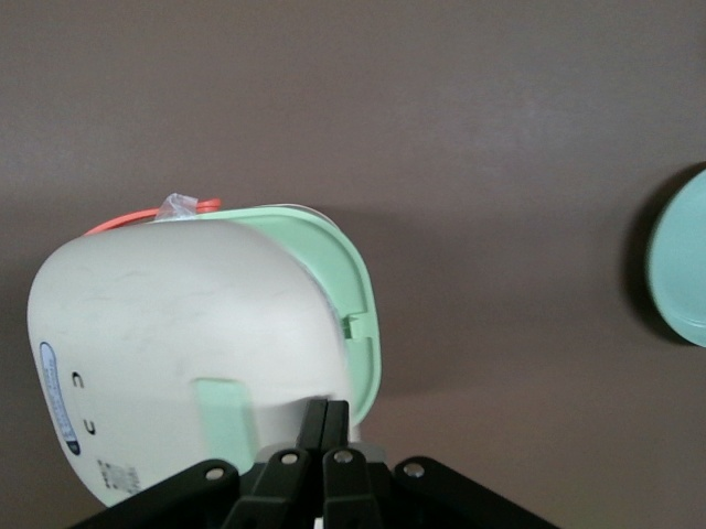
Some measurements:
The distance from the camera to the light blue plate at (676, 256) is 42.7 cm.
